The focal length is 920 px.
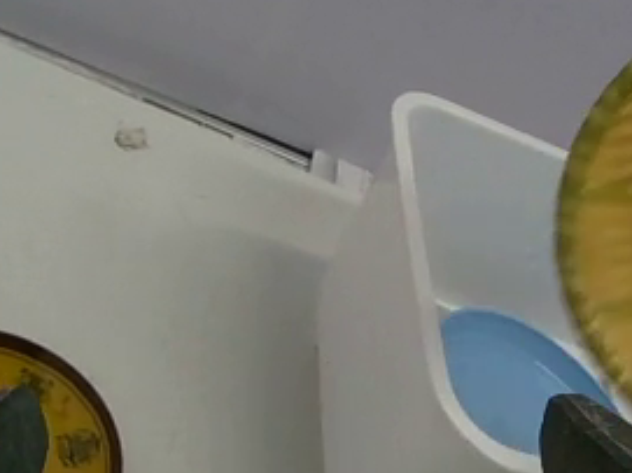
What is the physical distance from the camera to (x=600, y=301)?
0.35 meters

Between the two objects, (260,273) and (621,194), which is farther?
(260,273)

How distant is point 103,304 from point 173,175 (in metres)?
0.15

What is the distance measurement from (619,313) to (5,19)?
0.57m

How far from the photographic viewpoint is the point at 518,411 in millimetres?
616

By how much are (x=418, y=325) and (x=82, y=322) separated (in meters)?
0.23

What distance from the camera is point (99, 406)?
19.61 inches

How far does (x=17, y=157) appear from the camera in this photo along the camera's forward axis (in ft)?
2.06

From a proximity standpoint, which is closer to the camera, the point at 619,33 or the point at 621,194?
the point at 621,194

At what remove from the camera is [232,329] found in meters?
0.60

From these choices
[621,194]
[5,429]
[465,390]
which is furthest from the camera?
[465,390]

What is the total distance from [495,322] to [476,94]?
21.3 centimetres

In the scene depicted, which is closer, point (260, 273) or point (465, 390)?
point (465, 390)

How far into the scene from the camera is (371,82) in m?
0.77

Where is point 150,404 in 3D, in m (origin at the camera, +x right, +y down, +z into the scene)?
(-0.097, 0.099, 0.532)

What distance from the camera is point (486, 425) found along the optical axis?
0.59 m

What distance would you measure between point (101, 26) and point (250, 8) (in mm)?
122

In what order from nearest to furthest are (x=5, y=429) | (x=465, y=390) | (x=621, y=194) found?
(x=5, y=429), (x=621, y=194), (x=465, y=390)

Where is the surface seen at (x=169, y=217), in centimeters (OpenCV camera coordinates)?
(-10.4, -1.2, 65.3)

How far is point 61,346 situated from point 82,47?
313mm

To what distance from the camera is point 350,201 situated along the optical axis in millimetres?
765

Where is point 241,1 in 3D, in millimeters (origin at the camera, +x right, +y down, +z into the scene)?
(-58, -181, 724)

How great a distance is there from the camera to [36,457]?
149 mm
